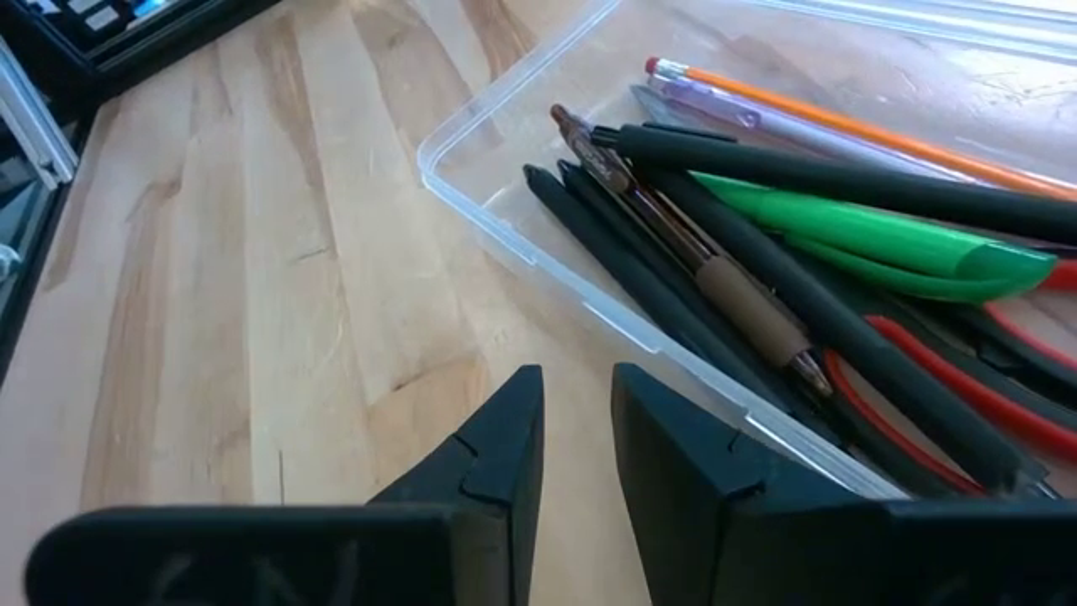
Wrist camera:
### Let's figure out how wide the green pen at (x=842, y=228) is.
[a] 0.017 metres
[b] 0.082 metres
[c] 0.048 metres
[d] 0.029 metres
a

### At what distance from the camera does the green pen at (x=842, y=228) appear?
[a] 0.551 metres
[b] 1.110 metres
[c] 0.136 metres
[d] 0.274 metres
c

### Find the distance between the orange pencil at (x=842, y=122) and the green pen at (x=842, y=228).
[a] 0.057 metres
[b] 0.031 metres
a

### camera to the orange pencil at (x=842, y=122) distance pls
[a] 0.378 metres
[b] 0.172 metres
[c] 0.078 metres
b

